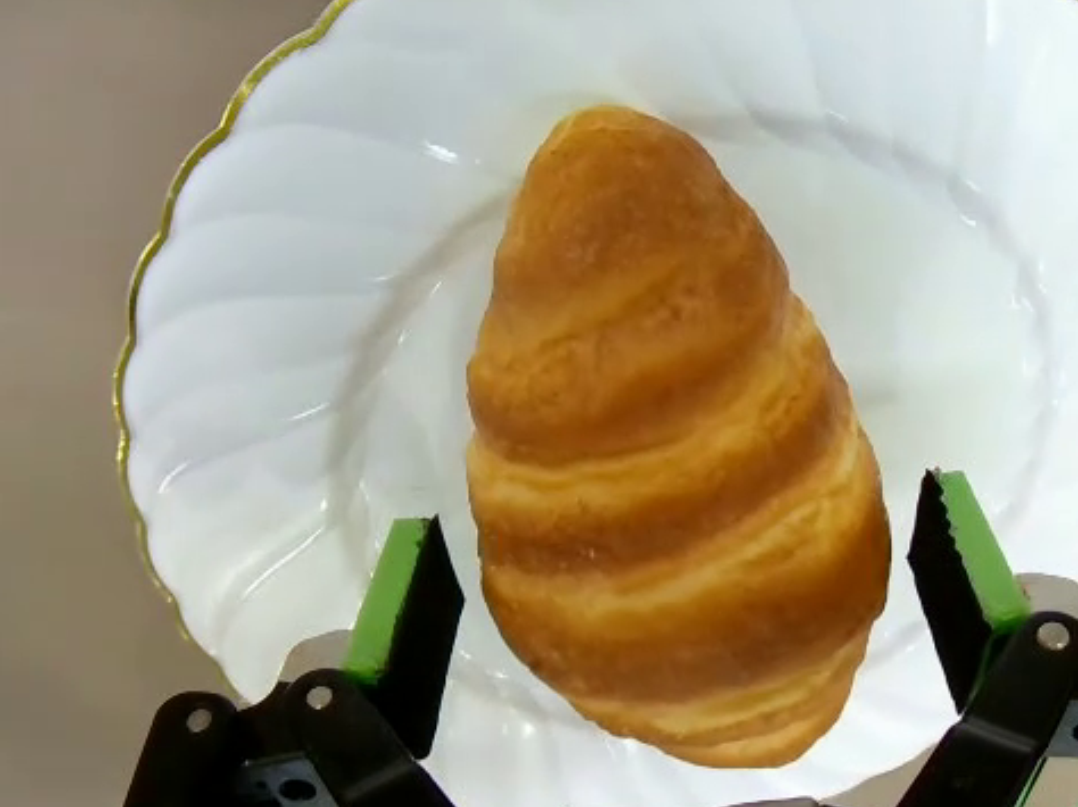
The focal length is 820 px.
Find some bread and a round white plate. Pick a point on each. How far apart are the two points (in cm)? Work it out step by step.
Bread: at (669, 412), depth ≈ 10.9 cm
Round white plate: at (976, 139), depth ≈ 12.7 cm
Gap in the image plane ≈ 6.7 cm
Depth gap = 12.7 − 10.9 = 1.8 cm
Straight-line distance = √(gap in the image plane² + depth gap²) = √(6.7² + 1.8²) = 6.9 cm
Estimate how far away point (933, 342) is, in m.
0.145
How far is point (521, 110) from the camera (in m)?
0.116
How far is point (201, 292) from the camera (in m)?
0.119
